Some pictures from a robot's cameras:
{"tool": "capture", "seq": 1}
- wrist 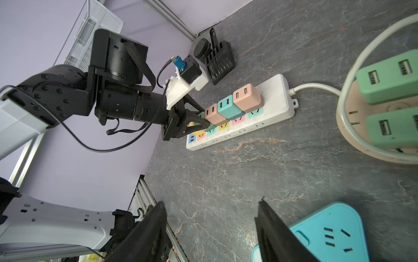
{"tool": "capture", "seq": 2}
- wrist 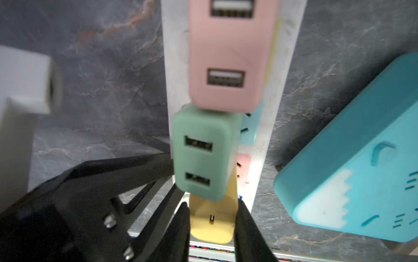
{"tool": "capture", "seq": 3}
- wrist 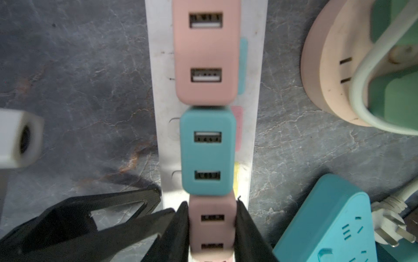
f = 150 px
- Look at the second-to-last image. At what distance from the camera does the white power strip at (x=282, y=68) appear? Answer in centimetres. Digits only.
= 11.6
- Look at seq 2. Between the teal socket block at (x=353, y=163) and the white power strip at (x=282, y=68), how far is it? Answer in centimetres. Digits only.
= 7.7
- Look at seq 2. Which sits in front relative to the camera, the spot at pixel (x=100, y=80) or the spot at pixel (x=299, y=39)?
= spot at pixel (x=299, y=39)
